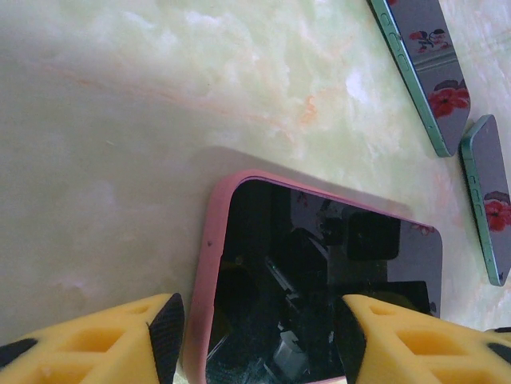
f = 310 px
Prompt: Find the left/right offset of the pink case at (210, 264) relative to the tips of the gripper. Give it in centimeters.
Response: 1.5 cm to the left

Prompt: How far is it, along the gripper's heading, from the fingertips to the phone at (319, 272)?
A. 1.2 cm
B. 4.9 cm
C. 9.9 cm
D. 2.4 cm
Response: D

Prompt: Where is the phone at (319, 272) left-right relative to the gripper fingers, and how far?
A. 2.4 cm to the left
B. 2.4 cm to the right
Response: B

